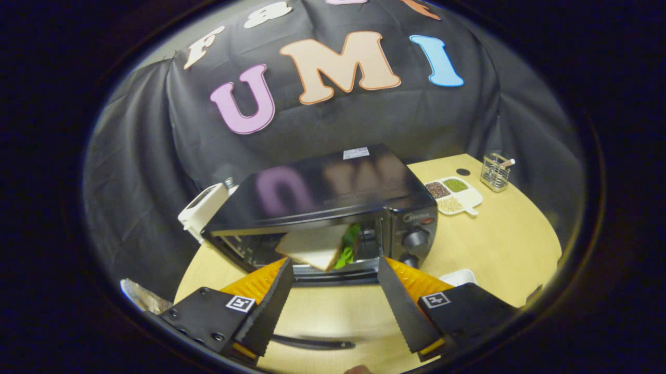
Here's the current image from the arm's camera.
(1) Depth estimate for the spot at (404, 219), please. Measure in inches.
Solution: approximately 6.4 inches
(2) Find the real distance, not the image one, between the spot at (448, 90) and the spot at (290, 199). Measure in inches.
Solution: approximately 27.5 inches
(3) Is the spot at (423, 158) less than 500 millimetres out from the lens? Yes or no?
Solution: no
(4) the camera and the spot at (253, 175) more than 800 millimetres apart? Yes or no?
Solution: no
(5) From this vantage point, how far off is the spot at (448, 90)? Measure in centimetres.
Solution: approximately 41.8 centimetres
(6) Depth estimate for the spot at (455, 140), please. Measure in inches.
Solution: approximately 21.5 inches
